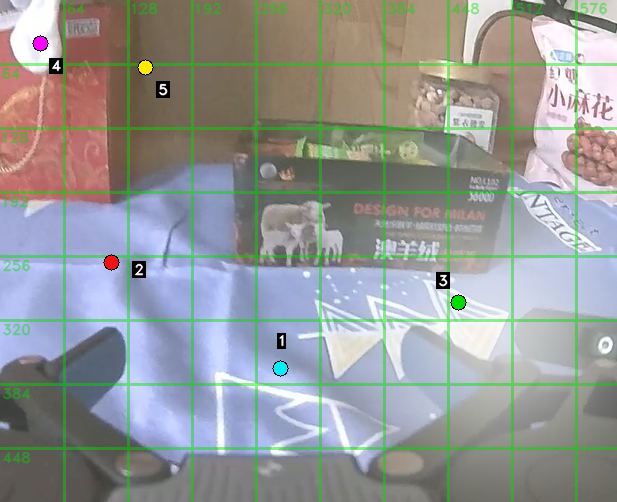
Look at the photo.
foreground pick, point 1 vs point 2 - Point 1
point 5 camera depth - 45.3 centimeters
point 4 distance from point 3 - 38.3 centimeters
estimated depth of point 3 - 29.6 centimeters
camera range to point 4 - 28.4 centimeters
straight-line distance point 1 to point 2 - 15.6 centimeters
